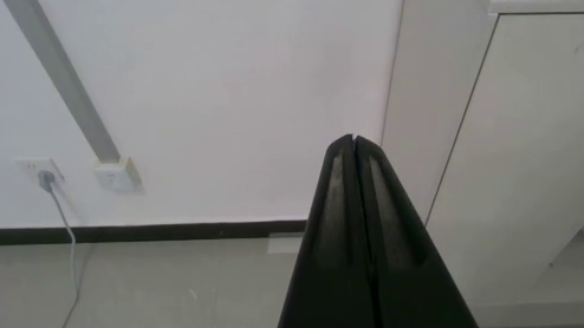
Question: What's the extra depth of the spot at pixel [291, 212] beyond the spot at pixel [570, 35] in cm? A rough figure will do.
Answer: Around 65 cm.

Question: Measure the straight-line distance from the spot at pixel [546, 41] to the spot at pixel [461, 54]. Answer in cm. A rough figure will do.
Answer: Around 7 cm.

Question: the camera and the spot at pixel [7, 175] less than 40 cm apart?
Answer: Nope.

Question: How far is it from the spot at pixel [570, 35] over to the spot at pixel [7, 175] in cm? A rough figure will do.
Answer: Around 101 cm.

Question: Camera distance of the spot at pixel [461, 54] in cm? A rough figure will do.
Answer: Around 36 cm.

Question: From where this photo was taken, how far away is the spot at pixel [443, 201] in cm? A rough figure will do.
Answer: Around 45 cm.

